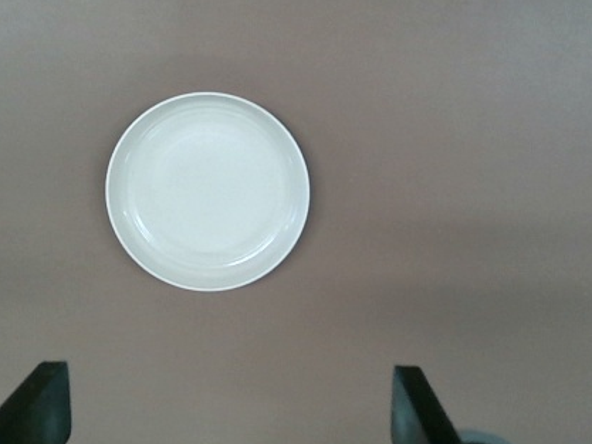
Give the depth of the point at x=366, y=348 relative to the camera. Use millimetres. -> I'd say 604 millimetres.
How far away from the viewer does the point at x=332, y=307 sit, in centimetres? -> Estimated at 59.1 centimetres.
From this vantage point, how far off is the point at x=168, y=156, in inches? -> The point at x=168, y=156 sits about 21.2 inches away.
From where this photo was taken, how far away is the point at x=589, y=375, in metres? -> 0.627 metres, roughly.
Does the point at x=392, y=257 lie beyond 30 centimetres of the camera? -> yep
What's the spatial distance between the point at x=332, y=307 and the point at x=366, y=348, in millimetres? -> ~60 millimetres
